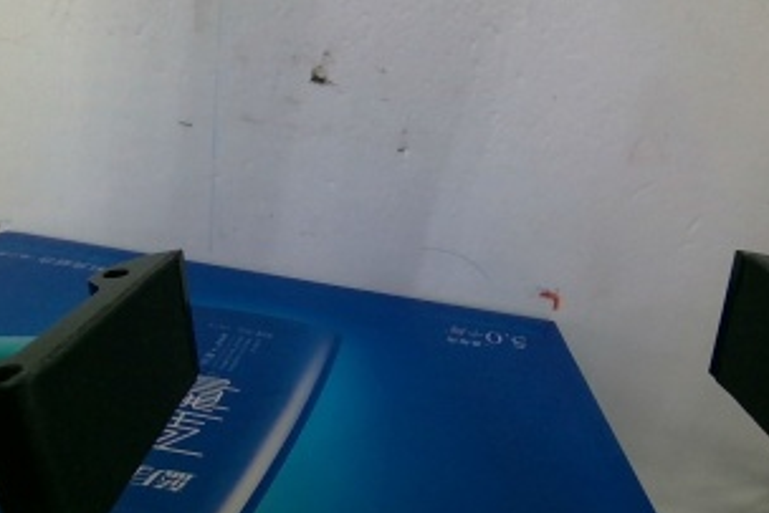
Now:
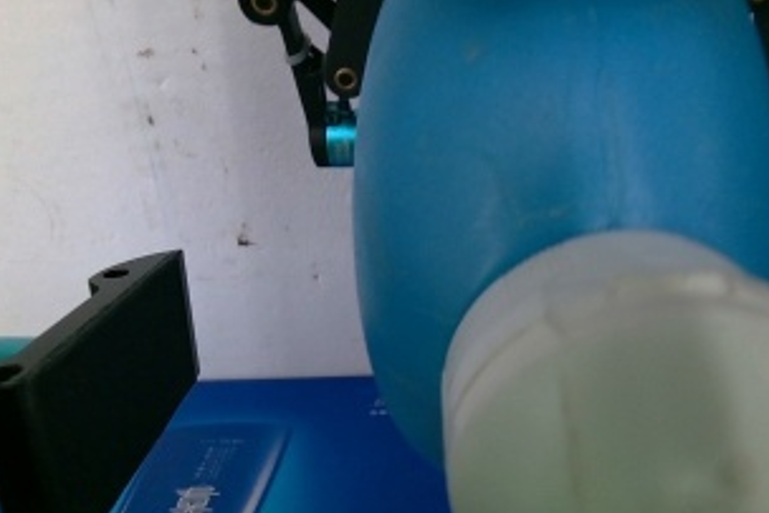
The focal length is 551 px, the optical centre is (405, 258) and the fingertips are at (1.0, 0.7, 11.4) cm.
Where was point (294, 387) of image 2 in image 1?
[338, 295]
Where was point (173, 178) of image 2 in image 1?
out of view
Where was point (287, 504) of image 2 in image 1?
[337, 419]
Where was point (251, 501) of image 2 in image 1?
[291, 408]
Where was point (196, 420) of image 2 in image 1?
[204, 302]
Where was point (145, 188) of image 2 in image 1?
out of view
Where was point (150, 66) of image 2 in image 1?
out of view
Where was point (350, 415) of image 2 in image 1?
[420, 337]
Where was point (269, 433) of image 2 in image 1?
[310, 335]
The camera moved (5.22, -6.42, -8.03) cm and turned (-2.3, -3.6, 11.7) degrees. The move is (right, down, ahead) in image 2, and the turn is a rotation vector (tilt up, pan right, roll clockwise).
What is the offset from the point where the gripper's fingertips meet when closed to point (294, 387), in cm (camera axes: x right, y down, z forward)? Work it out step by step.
Match in image 1: (338, 295)
Lens distortion: small
Corrected for the turn = (338, 295) rotated by (2.3, 3.6, -11.7) degrees = (379, 282)
Disparity in y = 282 - 387 = -105 px
Pixels from centre = 282 - 258 = 24 px
Depth = (focal length · move down - pixels from centre · move ahead) / disparity = (551 · (-6.42) - 24 · (-8.03)) / (-105) = (-3537.42 - (-192.72)) / (-105) = -3344.7 / (-105) = 31.9 cm
Right of the camera = (x - centre x) · depth / focal length = (294 - 405) · 31.9 / 551 = -6.4 cm
Down from the camera = (y - centre y) · depth / focal length = (387 - 258) · 31.9 / 551 = 7.5 cm
Offset = (right, down, depth) - fingertips = (-6.4, 7.5, 31.9) - (1.0, 0.7, 11.4) = (-7.4, 6.8, 20.5) cm
Would closing now pinch that exact spot? no
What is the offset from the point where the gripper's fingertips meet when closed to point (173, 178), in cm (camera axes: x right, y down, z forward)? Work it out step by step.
Match in image 1: out of view, so can't triangulate
Depth by eye ≈ 28.3 cm
Right of the camera = (x - centre x) · depth / focal length = (173 - 405) · 28.3 / 551 = -11.9 cm
Down from the camera = (y - centre y) · depth / focal length = (178 - 258) · 28.3 / 551 = -4.1 cm
Offset = (right, down, depth) - fingertips = (-11.9, -4.1, 28.3) - (1.0, 0.7, 11.4) = (-12.9, -4.8, 16.9) cm
Would closing now pinch that exact spot? no
